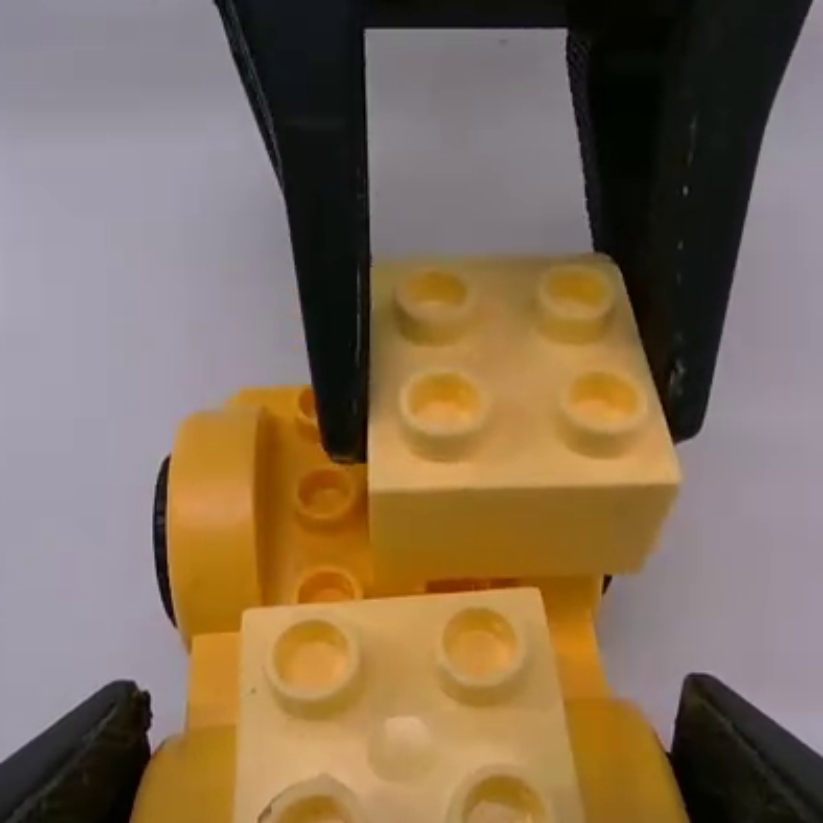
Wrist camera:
From this vantage point, how far off is the block at (521, 443)? Report lengths in cm. Number only. 8.8
Estimate the sideways and vertical offset of the block at (521, 443) from the gripper's line of sight. Report lengths in cm. Number only. Use signs: + is right and up. [1.1, 3.3]
